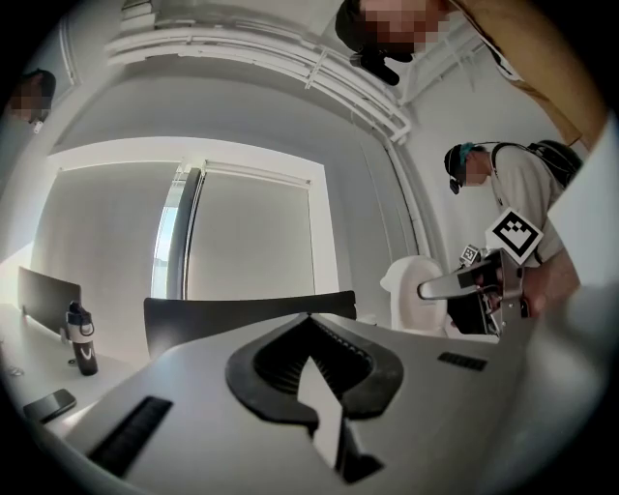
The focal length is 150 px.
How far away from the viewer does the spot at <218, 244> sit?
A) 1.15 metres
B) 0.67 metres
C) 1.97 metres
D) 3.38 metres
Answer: B)
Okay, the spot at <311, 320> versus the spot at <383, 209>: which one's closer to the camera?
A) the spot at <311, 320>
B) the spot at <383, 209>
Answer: A)
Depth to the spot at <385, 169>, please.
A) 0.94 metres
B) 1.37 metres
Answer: B)
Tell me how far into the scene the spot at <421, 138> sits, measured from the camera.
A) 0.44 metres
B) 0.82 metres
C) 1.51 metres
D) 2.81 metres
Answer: C)
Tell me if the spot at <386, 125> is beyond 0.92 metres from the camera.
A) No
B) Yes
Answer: B)
